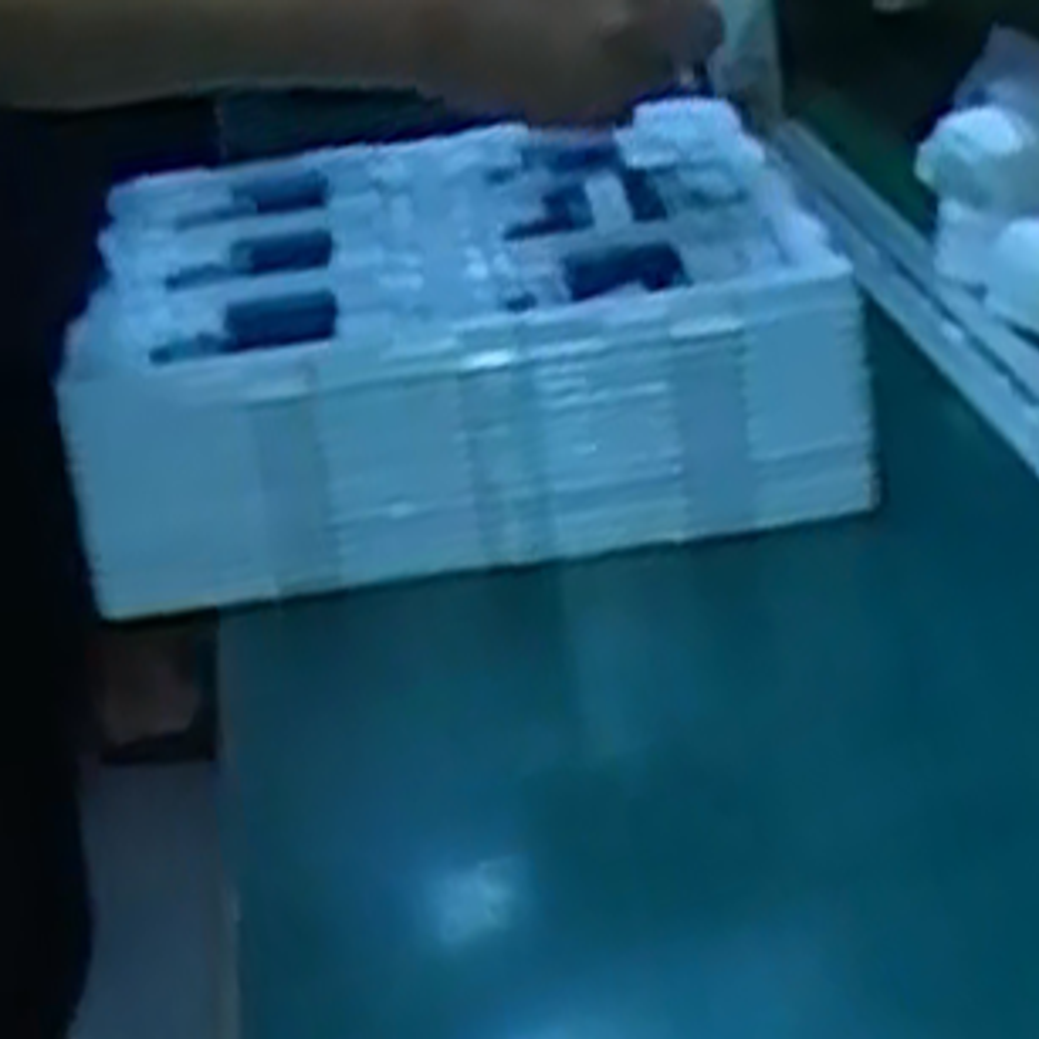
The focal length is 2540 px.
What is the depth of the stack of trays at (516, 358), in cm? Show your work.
Edges: (58, 410), (861, 296)
True span ~ 33.3 cm
Span in pixels = sqrt((861 - 58)**2 + (410 - 296)**2) = 811 px
Distance = focal length * true span / span in pixels = 2540 * 33.3 / 811 = 104.3 cm
